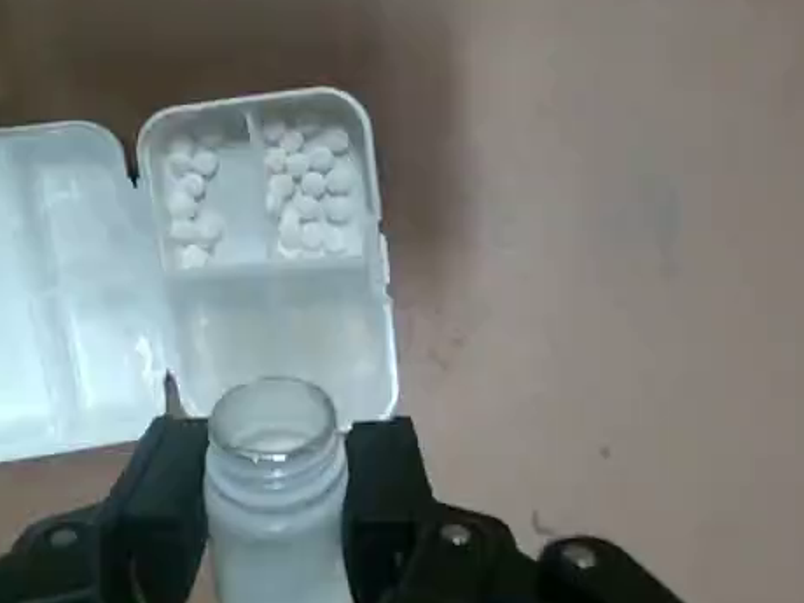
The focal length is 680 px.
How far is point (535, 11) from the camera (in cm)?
21.1
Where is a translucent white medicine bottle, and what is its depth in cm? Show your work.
Location: (271, 528)
Endpoints: (207, 517), (342, 513)
Size in pixels = √((342 − 207)² + (517 − 513)²) = 135 px
True size ≈ 2.4 cm
Distance from the camera = focal length × true size / size in pixels = 680 × 2.4 / 135 = 12.1 cm
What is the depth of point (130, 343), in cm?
22.8
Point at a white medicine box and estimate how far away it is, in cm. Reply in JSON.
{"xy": [147, 270], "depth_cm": 22.1}
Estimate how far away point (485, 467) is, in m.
0.246
